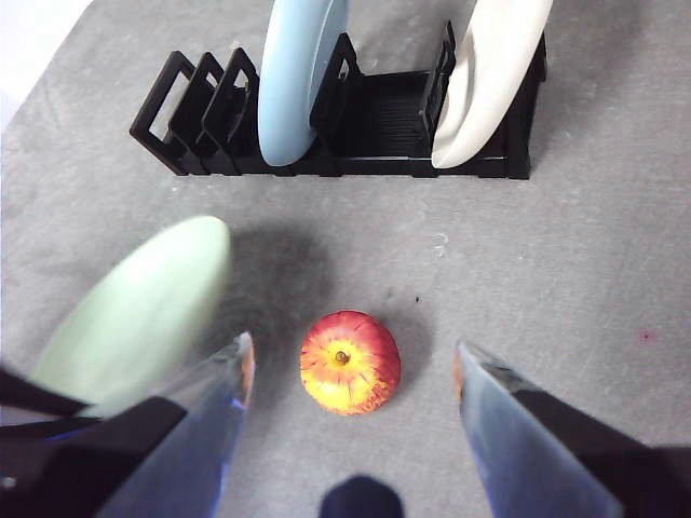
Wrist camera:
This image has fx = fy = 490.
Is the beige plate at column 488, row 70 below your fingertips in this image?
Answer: no
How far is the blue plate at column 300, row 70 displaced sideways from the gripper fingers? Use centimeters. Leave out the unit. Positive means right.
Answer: -3.8
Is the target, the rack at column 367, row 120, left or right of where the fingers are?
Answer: right
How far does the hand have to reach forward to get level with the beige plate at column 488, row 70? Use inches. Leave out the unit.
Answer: 7.4
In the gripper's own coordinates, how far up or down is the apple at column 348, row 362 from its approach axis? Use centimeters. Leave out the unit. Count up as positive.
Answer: -11.2
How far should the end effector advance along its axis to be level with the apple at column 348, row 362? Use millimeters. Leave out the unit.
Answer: 164
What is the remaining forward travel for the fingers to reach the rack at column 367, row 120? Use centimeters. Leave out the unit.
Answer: 39.5
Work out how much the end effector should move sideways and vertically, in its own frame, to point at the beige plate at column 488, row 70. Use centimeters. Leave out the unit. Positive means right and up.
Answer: [7.8, 7.1]
